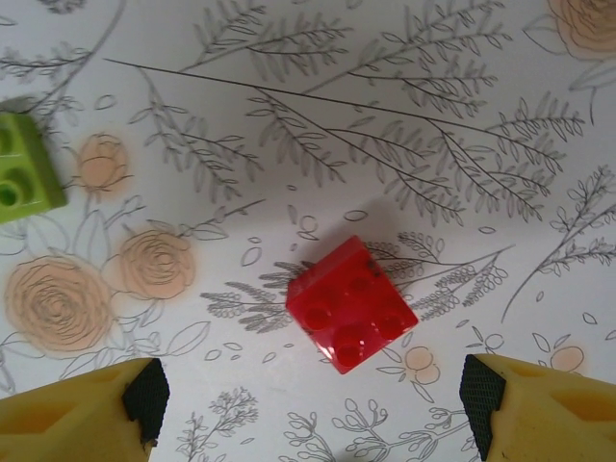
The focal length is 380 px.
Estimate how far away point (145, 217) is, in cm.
13.2
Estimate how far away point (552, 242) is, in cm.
13.5
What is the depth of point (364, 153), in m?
0.128
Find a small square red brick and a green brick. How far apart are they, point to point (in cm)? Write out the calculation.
Small square red brick: at (351, 301), depth ≈ 11.9 cm
Green brick: at (24, 175), depth ≈ 11.8 cm
Offset across the image ≈ 11.2 cm
Depth offset = 11.9 - 11.8 = 0.1 cm
Distance = √(offset across the image² + depth offset²) = √(11.2² + 0.1²) = 11.2 cm
